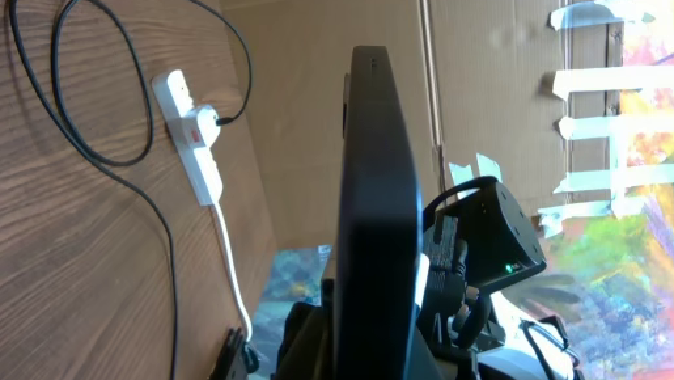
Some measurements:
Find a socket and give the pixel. [193, 138]
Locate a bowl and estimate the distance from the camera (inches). I can't spot any bowl.
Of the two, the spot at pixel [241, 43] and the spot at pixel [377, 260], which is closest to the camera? the spot at pixel [377, 260]
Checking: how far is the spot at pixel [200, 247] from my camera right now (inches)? 25.5 in
